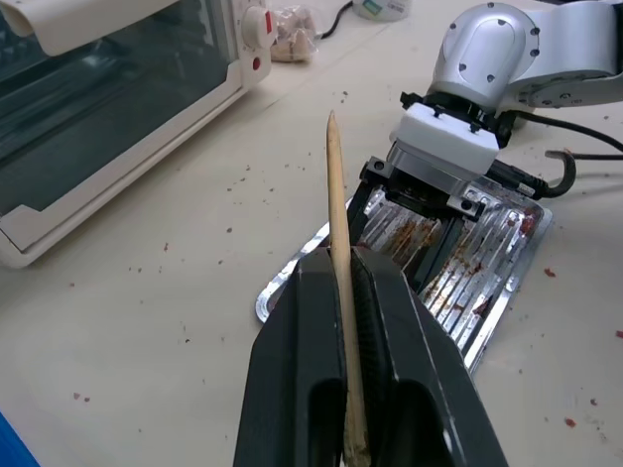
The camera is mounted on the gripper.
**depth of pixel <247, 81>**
40.4 cm.

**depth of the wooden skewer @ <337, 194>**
12.0 cm.

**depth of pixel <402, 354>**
6.2 cm.

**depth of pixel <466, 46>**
24.1 cm.

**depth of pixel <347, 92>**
45.2 cm.

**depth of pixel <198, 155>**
38.0 cm.

